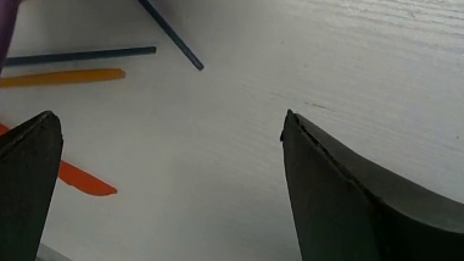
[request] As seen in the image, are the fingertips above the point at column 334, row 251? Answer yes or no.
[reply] yes
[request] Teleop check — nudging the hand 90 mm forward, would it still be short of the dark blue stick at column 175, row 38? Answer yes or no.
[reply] yes
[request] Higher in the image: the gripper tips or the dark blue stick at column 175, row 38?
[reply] the dark blue stick at column 175, row 38
